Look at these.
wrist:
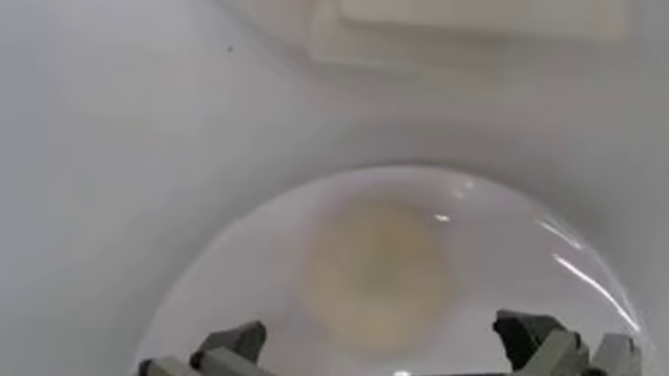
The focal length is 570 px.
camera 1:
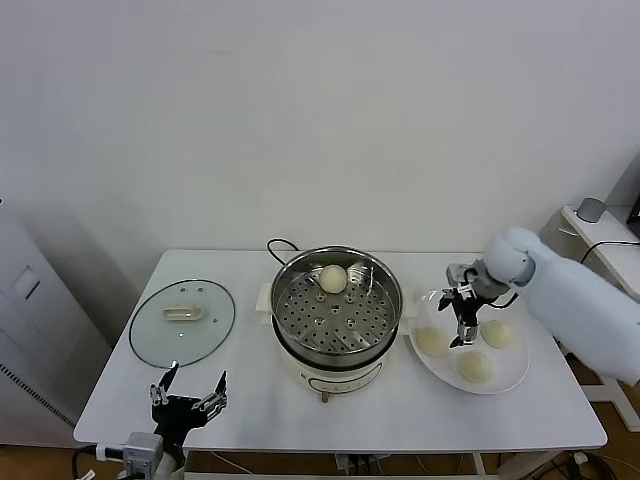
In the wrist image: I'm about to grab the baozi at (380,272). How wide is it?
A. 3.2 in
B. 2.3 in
A.
